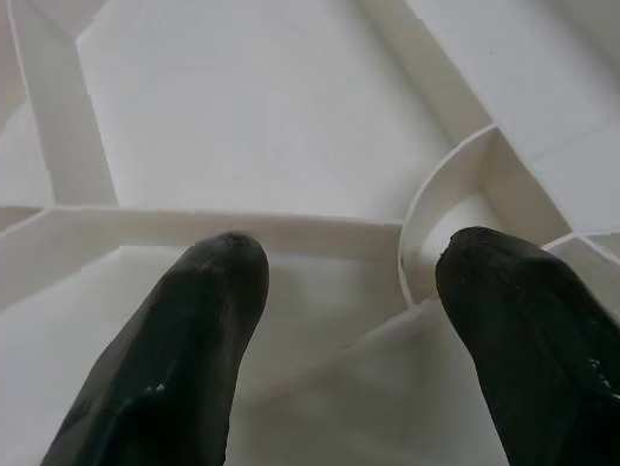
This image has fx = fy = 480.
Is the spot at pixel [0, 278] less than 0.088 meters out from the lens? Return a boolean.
false
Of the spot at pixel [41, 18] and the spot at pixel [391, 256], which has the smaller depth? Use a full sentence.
When the spot at pixel [41, 18] and the spot at pixel [391, 256] are compared by distance to the camera, the closer is the spot at pixel [391, 256].
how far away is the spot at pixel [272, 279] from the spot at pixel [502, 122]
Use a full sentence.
The spot at pixel [502, 122] and the spot at pixel [272, 279] sit about 0.072 meters from each other.
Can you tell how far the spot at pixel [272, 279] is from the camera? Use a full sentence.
The distance between the lens and the spot at pixel [272, 279] is 0.124 meters.
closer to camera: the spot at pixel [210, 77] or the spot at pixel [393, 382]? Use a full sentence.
For the spot at pixel [210, 77] versus the spot at pixel [393, 382], closer to the camera is the spot at pixel [393, 382].
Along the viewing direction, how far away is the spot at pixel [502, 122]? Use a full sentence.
The estimated depth of the spot at pixel [502, 122] from the camera is 0.124 meters.
